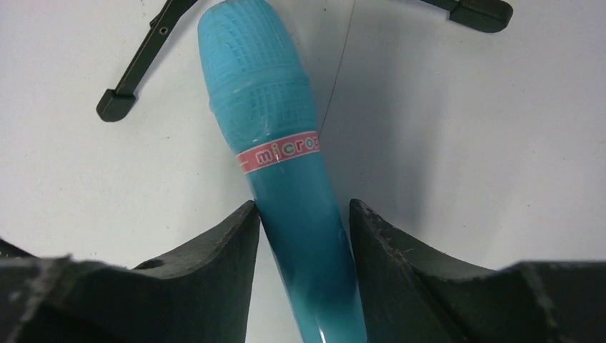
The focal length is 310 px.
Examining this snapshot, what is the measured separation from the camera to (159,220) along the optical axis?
0.186 m

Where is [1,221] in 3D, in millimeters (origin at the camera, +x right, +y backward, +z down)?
(-223, -224, 36)

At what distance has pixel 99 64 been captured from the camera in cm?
19.3

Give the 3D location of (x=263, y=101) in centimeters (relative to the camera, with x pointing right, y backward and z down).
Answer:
(-1.7, -12.1, -2.8)

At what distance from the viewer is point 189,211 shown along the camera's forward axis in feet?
0.589

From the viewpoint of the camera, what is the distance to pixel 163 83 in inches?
7.12

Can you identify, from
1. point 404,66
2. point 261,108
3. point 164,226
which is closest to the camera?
point 261,108

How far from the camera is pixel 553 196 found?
0.424 feet

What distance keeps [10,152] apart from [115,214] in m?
0.102

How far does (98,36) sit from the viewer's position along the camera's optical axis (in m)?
0.193

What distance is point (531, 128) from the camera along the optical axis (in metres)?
0.130

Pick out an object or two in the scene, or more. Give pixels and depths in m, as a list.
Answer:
- turquoise-blue microphone (268, 106): 0.121 m

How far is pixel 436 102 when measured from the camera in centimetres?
14.0

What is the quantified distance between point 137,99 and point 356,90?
133 millimetres

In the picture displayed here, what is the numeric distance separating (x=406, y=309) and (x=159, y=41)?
0.556 feet

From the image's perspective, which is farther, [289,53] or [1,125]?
[1,125]

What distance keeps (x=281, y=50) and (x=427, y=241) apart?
0.355ft

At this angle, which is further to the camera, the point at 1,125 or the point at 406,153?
the point at 1,125
